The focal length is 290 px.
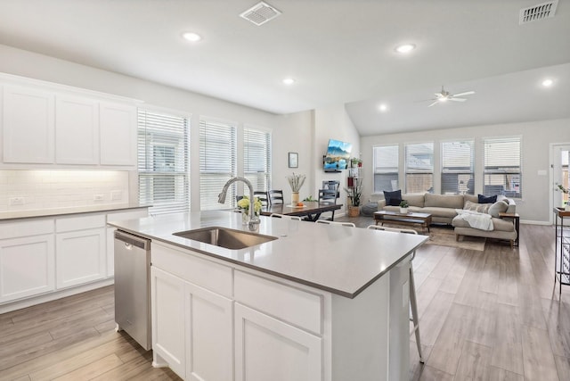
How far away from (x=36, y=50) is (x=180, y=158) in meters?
2.10

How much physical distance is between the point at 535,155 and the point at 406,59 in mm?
6648

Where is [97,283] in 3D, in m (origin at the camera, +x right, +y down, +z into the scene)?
(-2.25, 1.11, 3.42)

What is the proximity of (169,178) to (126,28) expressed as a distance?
2326mm

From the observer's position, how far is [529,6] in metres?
2.37

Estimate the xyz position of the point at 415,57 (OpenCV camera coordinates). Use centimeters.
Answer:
(152, -155, 333)

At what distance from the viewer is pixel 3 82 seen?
284 cm

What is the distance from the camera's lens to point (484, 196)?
6.92 meters

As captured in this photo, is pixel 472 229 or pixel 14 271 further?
pixel 472 229

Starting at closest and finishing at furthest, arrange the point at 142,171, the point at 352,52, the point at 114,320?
the point at 114,320 → the point at 352,52 → the point at 142,171

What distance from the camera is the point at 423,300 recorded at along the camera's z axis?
3057 millimetres

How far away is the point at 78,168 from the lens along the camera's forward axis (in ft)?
11.0

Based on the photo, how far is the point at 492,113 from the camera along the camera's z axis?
7.66 meters

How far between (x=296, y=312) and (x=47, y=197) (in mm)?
3664

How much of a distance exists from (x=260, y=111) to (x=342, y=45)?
3.21m

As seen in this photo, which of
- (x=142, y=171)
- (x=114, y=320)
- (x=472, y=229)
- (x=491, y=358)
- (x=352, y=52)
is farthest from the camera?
(x=472, y=229)

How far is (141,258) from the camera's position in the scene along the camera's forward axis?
2.09 metres

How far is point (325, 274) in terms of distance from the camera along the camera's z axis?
1173mm

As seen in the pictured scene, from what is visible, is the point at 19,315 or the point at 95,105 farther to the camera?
the point at 95,105

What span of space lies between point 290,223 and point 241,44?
1.97 meters

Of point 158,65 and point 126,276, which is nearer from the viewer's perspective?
point 126,276

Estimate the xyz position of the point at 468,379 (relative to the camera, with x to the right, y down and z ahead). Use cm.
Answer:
(120, 123, 186)

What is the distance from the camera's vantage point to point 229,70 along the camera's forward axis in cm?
375
